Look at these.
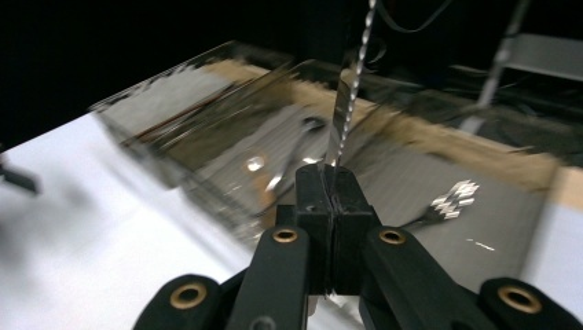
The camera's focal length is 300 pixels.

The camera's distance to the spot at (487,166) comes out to 13.8 inches.
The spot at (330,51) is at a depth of 55.8 inches.
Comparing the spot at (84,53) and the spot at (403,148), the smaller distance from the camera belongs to the spot at (403,148).
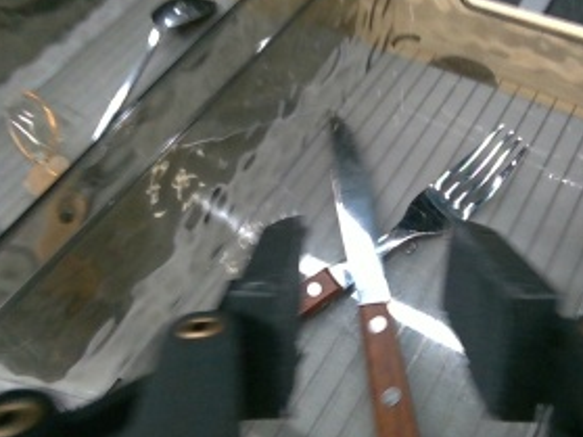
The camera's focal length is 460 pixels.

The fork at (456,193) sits 8.3 inches from the camera.
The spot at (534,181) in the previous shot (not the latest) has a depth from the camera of 12.6 inches.
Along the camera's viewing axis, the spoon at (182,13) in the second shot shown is 11.5 inches out.
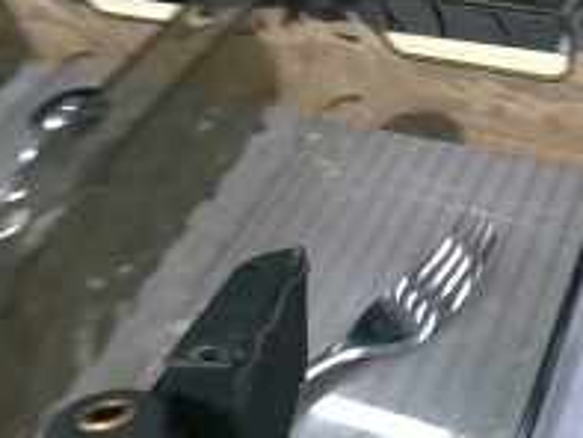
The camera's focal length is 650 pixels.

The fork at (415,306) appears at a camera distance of 9.2 inches.
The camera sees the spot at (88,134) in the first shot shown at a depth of 19.7 inches.
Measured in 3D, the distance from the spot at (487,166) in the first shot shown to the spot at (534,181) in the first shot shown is 1.8 inches.
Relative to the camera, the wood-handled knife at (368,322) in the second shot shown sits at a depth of 7.3 inches.
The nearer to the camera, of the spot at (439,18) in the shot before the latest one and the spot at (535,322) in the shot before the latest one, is the spot at (535,322) in the shot before the latest one.
